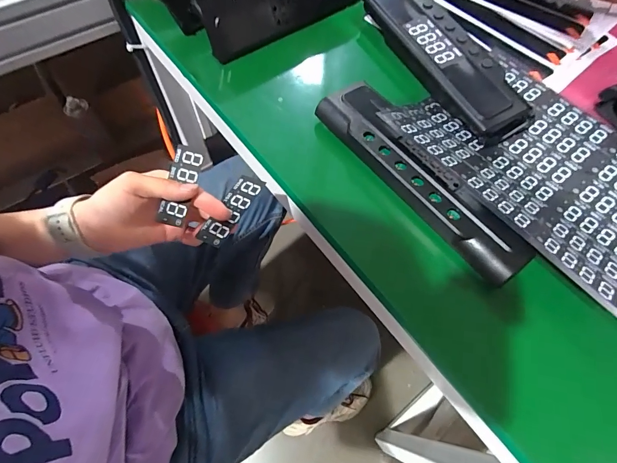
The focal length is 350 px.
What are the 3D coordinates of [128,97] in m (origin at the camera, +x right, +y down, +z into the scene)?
(-0.599, -0.447, 1.160)

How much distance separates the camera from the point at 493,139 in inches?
14.21

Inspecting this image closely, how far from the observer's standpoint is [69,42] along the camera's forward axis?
531 millimetres

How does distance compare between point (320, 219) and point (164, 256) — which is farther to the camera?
point (164, 256)

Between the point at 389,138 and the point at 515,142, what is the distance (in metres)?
0.14

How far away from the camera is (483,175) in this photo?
0.33 meters

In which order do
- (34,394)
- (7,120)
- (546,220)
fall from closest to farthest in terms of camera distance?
(34,394) → (546,220) → (7,120)

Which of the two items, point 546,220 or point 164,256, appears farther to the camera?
point 164,256

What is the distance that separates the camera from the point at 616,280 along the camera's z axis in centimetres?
29.1

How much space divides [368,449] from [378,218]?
85.9 cm

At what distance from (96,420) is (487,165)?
394mm

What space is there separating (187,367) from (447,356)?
32.8 centimetres

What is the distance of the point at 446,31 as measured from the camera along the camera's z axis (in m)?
0.40

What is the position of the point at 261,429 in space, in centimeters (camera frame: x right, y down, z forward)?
(-6.4, 26.8, 47.1)

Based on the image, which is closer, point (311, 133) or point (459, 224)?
point (459, 224)

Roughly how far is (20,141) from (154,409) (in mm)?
954

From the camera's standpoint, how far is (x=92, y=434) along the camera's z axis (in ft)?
0.76

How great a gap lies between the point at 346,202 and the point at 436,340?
14.7 cm

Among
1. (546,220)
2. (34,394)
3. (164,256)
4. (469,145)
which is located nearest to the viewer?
(34,394)

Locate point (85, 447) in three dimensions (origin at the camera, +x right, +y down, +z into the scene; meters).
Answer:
(-0.142, 0.138, 0.223)

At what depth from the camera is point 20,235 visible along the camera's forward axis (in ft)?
1.03

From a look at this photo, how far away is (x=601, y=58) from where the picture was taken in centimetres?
42.9

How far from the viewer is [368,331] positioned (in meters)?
0.57
